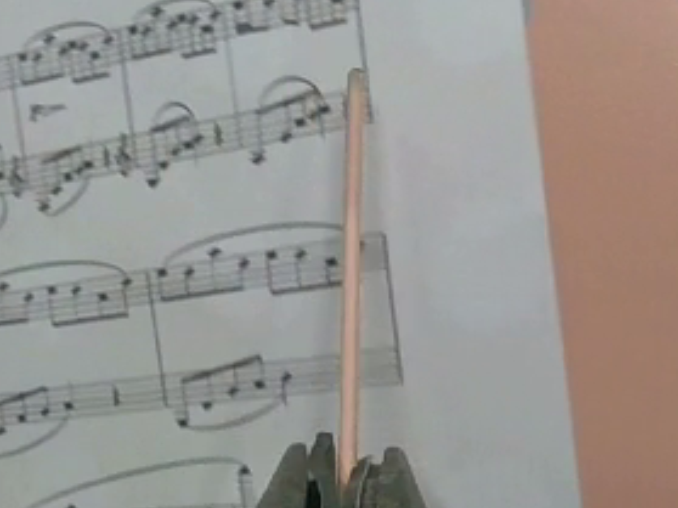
For this image, is the camera closer to pixel (479, 151) or not, when compared with pixel (20, 176)? (yes/no) yes
is the camera less than 13 cm away from pixel (285, 127)
(yes/no) no
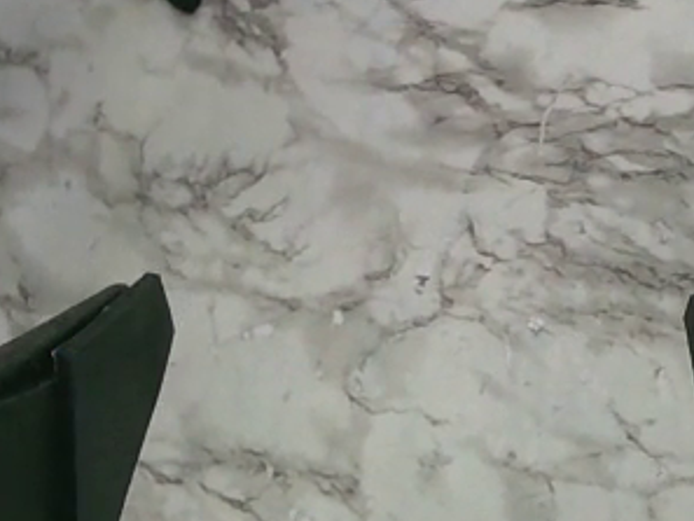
For this image, is the camera closer to pixel (174, 171) or not, when compared with pixel (634, 85)? (yes/no) no
is the camera less than 61 cm away from pixel (342, 442)
(yes/no) yes
